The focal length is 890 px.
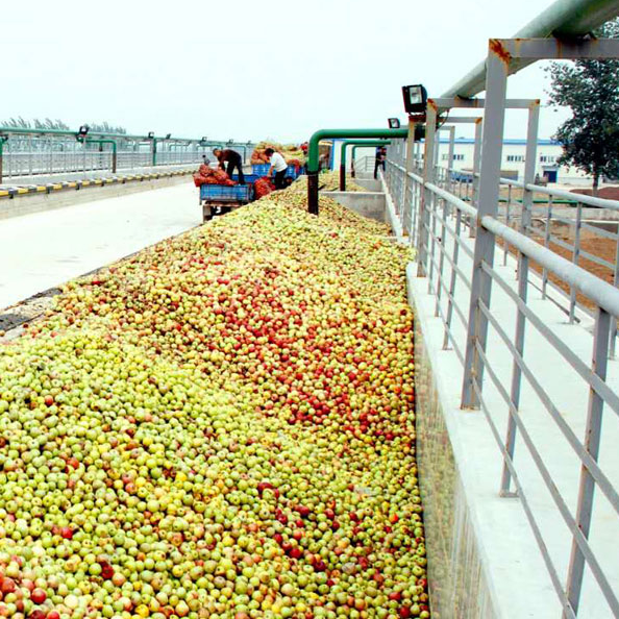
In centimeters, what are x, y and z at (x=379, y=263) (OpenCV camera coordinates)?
(86, -57, 1095)

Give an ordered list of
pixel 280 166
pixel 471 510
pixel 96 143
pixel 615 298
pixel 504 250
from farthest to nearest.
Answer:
pixel 96 143 > pixel 280 166 > pixel 504 250 > pixel 471 510 > pixel 615 298

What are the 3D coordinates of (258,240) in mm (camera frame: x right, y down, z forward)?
(-589, -806, 10380)

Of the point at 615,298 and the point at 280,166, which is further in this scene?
the point at 280,166

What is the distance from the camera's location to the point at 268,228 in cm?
1143

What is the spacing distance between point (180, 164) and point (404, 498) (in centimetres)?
4526

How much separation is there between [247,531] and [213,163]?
4456cm

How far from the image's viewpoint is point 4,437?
460 centimetres

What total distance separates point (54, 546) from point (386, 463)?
8.23 feet

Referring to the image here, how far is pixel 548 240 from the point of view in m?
7.20

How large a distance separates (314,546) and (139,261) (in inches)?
205

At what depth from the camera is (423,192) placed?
860 centimetres

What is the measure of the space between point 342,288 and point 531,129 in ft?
7.79

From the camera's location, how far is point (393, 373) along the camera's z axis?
278 inches

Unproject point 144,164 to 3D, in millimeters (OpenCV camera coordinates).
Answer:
(-7631, -6713, 41106)

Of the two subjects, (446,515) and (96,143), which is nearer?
(446,515)

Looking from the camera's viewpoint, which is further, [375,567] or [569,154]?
[569,154]

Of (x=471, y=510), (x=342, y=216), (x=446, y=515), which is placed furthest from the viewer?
(x=342, y=216)

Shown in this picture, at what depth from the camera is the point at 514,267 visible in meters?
9.95

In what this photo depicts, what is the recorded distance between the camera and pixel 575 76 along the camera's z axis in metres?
35.9

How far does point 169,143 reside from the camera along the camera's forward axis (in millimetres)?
47463

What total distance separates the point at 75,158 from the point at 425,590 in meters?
27.3

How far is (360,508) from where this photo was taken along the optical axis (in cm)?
528
